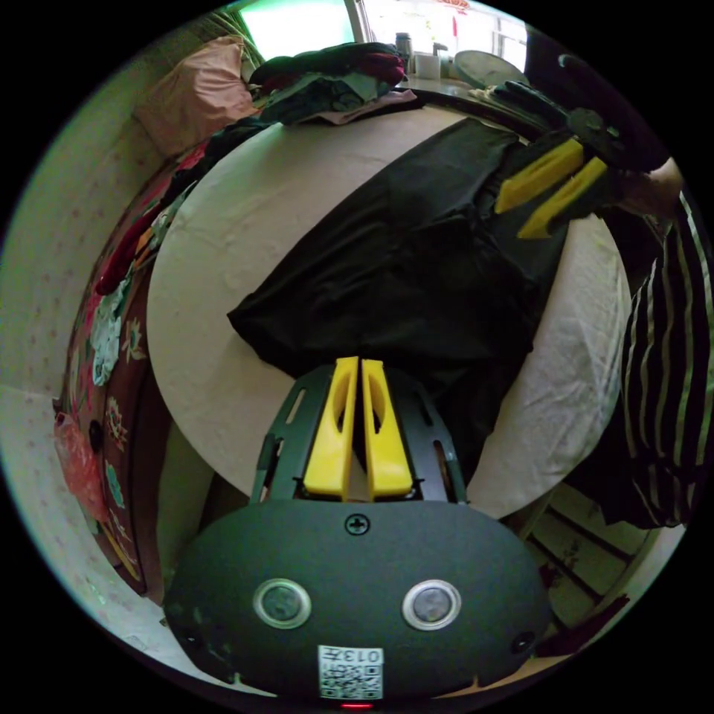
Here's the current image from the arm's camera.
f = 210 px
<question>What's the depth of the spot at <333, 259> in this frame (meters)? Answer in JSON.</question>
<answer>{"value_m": 0.238}</answer>
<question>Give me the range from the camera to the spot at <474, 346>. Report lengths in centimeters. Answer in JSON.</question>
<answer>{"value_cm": 19.8}</answer>
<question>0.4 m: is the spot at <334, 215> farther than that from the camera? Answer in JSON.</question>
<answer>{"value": false}</answer>
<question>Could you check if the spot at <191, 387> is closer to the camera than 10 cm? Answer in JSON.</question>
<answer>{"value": false}</answer>
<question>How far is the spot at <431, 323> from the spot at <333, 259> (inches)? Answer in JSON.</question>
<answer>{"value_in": 5.5}</answer>
